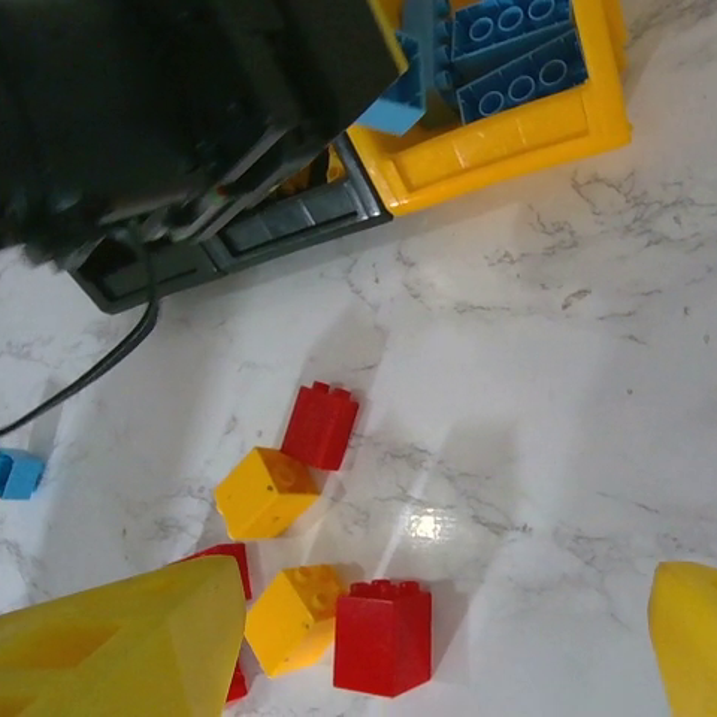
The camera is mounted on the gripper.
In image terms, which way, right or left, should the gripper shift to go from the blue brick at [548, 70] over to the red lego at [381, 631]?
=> left
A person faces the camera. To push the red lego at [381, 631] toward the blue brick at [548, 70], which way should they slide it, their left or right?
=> left
